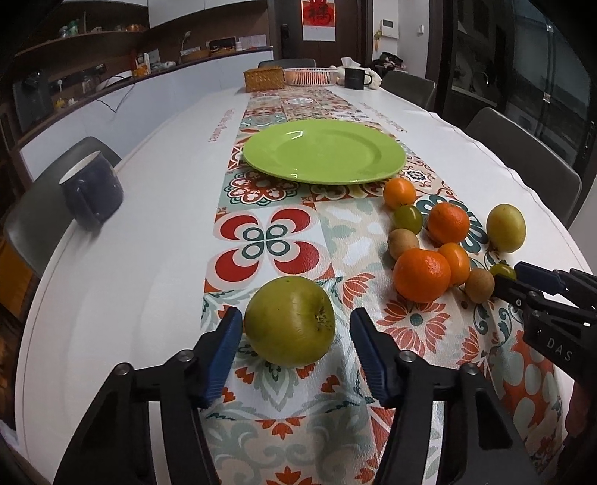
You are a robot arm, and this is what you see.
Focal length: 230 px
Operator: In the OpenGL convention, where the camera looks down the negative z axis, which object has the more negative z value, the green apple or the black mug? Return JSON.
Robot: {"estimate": "the black mug"}
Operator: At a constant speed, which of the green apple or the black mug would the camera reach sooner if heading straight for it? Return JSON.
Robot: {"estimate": "the green apple"}
